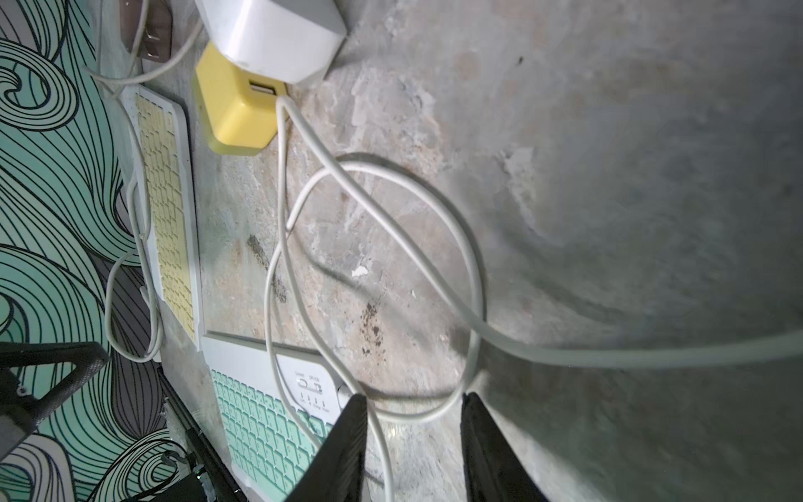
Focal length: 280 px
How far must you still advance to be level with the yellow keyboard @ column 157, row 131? 218mm.
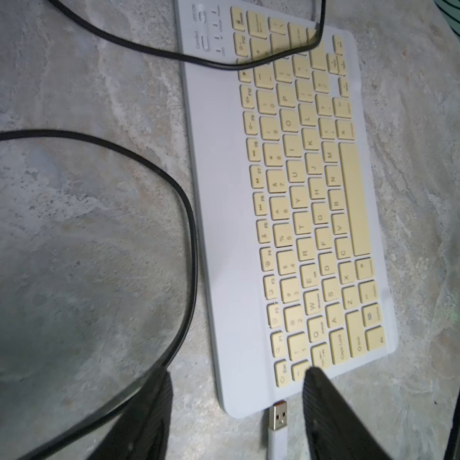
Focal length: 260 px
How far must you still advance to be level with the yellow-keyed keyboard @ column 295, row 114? 139mm.
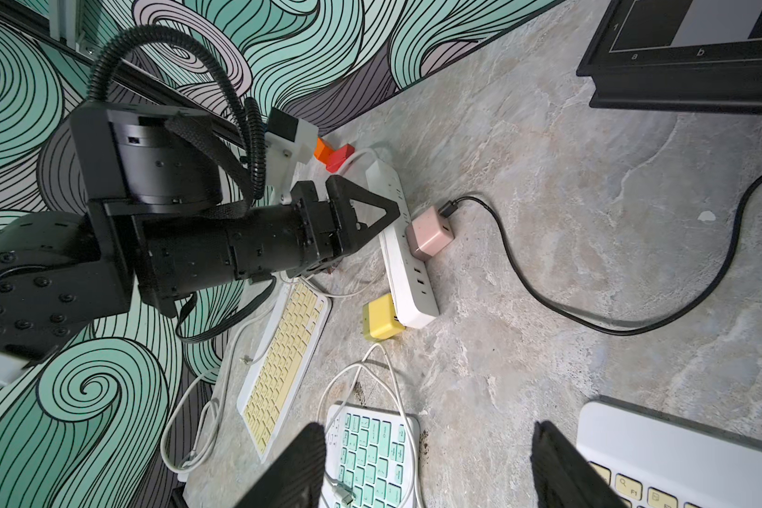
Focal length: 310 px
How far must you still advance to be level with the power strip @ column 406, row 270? 227mm.
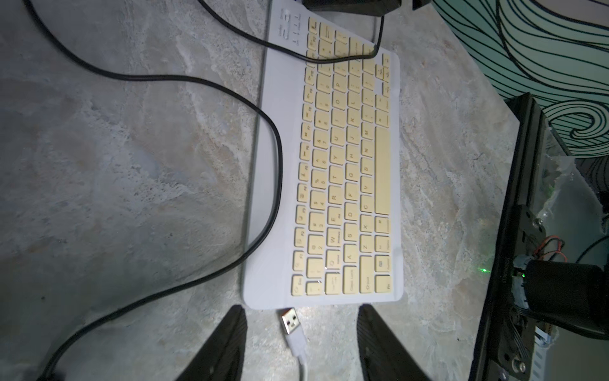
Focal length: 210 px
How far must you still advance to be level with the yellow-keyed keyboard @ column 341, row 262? 75mm.
